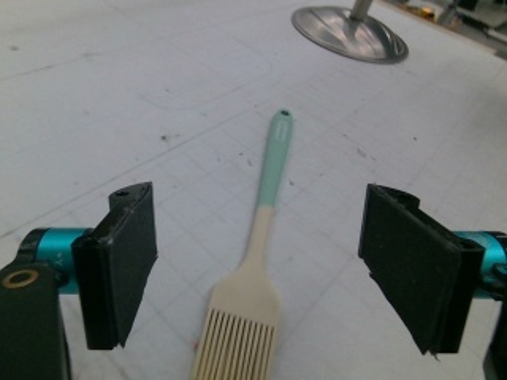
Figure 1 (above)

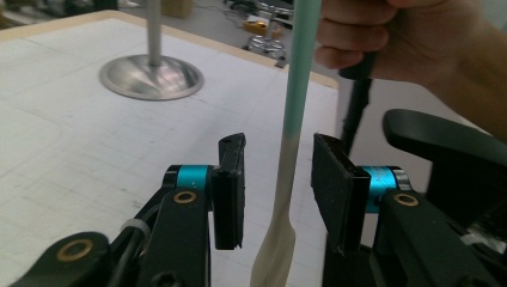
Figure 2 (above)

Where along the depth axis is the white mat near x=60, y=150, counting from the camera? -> 24.8 cm
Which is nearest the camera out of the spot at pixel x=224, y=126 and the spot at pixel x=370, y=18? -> The spot at pixel x=370, y=18
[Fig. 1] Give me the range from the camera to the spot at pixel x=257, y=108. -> 27.6 cm
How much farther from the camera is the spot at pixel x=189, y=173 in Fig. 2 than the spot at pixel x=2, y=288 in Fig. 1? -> 2.6 cm
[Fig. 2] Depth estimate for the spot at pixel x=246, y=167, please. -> 28.1 cm
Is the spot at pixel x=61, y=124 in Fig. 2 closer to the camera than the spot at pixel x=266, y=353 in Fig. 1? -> No
